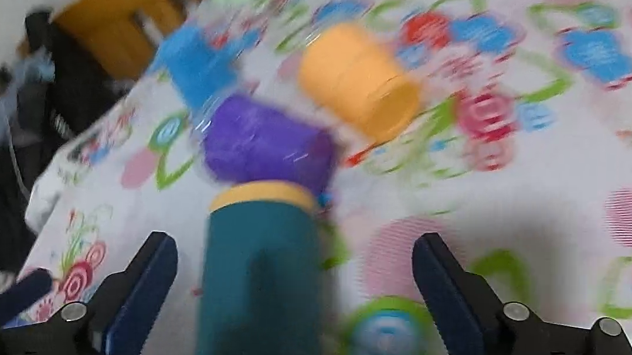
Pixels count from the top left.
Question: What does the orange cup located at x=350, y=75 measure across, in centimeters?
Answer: About 5.6 cm.

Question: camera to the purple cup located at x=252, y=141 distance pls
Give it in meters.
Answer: 0.224 m, roughly.

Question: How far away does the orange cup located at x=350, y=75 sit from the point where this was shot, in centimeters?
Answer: Looks like 23.3 cm.

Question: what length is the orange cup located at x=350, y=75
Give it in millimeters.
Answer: Roughly 90 mm.

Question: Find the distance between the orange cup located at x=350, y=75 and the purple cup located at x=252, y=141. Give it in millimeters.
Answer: 76 mm

